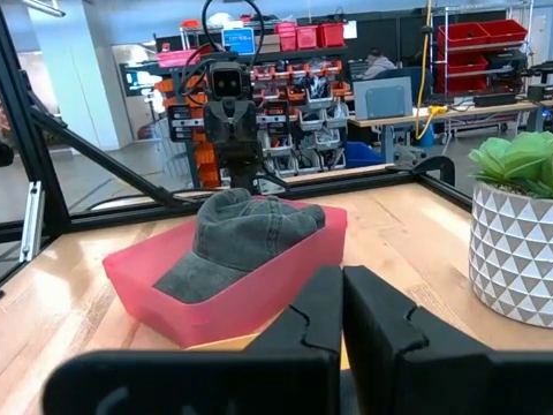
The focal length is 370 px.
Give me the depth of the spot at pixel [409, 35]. 375.5 cm
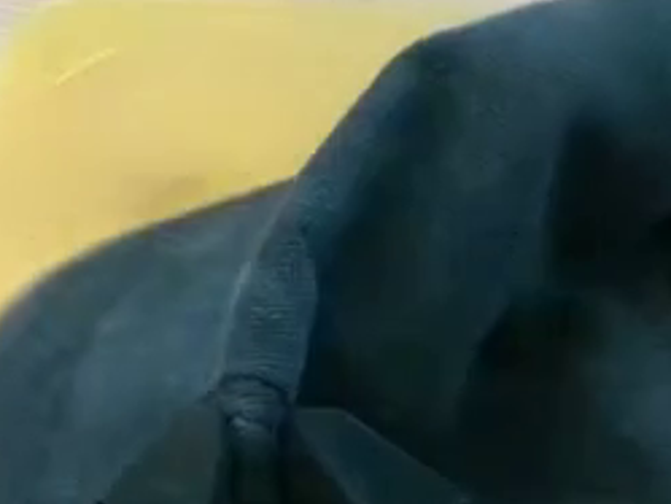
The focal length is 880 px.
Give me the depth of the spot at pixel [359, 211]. 13.4 cm
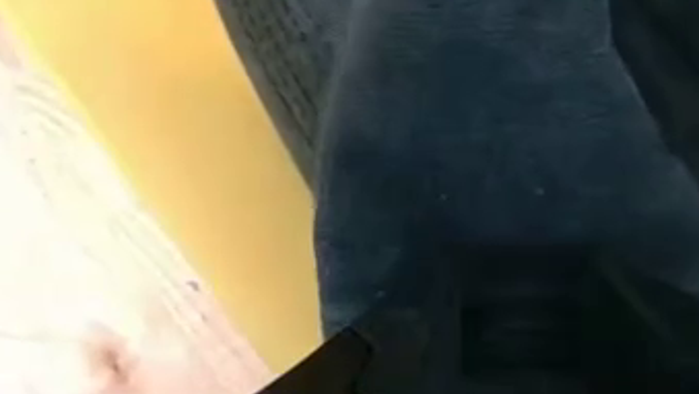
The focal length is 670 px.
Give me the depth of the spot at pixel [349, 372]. 6.7 cm
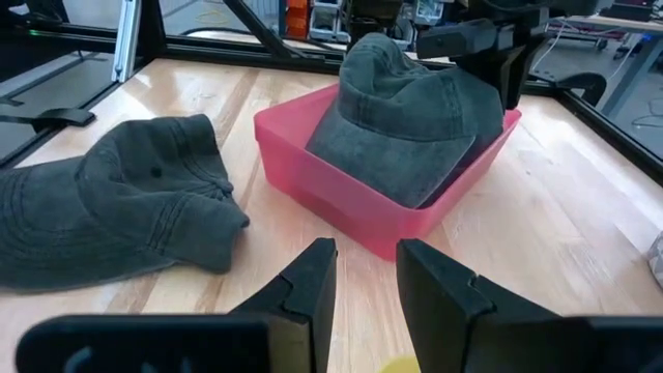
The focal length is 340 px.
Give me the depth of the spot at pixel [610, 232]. 33.7 cm
